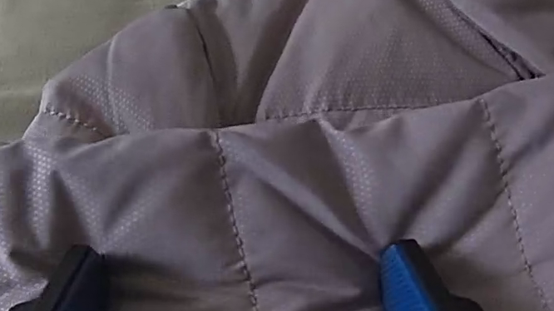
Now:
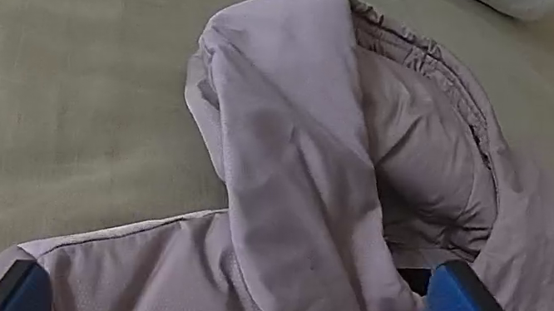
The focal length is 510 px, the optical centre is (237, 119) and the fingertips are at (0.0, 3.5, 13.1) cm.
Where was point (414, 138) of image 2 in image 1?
out of view
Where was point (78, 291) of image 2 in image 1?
[226, 19]
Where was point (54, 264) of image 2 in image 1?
[197, 4]
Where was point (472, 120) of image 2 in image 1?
out of view
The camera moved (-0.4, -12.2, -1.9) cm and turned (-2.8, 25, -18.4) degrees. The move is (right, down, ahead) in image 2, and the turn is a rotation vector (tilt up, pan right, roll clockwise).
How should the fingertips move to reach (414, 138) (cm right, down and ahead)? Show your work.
Same point in image 1: out of view, so can't triangulate
Estimated depth ≈ 27.6 cm
Right of the camera ≈ 10.0 cm
Down from the camera ≈ 1.1 cm
From the fingertips = (right, down, depth) − fingertips = (10.0, 1.1, 27.6) − (0.0, 3.5, 13.1) = (10.0, -2.4, 14.5) cm
Between the fingers? no
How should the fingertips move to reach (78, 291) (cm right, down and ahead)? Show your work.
Same point in image 1: (226, 19)
Lens distortion: large, but it mostly cancels out here
Corrected for the turn = (226, 19) rotated by (2.8, -25, 18.4) degrees = (31, -55)
Shift in y = -55 − 291 = -346 px
Pixels from centre = -55 − 119 = -174 px
Depth = (focal length × move down − pixels from centre × move ahead) / shift = (510 × (-12.2) − (-174) × (-1.9)) / (-346) = (-6222 − 330.6) / (-346) = -6552.6 / (-346) = 18.9 cm
Right of the camera ≈ -6.4 cm
Down from the camera ≈ 6.9 cm
From the fingertips = (right, down, depth) − fingertips = (-6.4, 6.9, 18.9) − (0.0, 3.5, 13.1) = (-6.4, 3.4, 5.8) cm
Between the fingers? no
